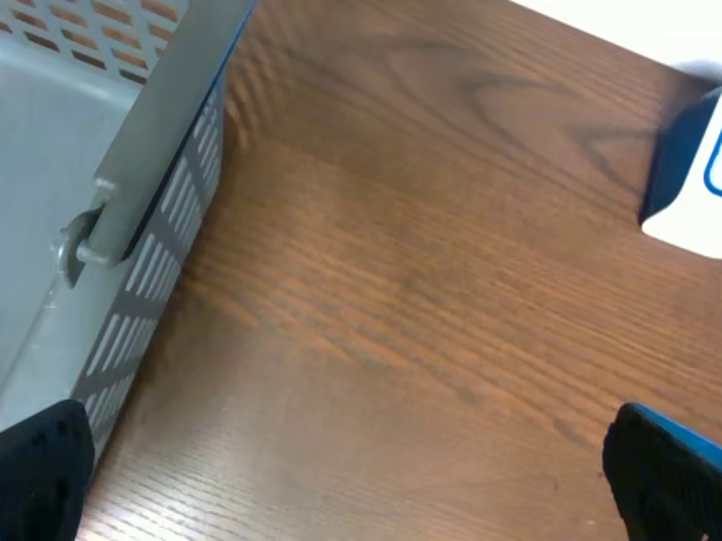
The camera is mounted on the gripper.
### Forward distance along the gripper's pointing direction, fingertips to the basket at column 17, row 82?
[a] 34.7 centimeters
[b] 16.1 centimeters
[c] 74.8 centimeters
a

### Could you tell me how far to the left or right the basket at column 17, row 82 is from the fingers?
[a] right by 25.0 centimeters
[b] left by 25.0 centimeters
b

